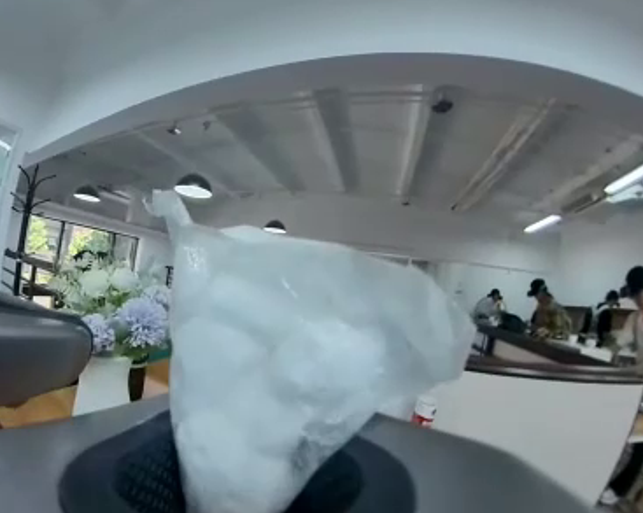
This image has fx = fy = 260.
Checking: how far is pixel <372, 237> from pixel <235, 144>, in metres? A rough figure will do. Around 3.3m
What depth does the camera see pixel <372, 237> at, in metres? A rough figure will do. Around 5.7m
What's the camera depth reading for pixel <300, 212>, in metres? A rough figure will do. Around 5.9m
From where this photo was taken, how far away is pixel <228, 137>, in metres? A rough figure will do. Around 3.9m
